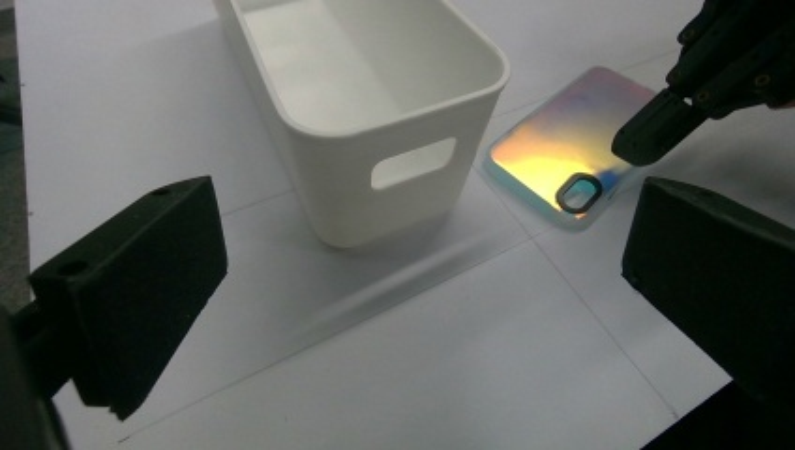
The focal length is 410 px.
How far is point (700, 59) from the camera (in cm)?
20.5
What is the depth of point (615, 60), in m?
0.332
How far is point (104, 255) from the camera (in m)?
0.060
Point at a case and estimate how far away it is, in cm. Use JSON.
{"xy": [548, 141], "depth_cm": 26.5}
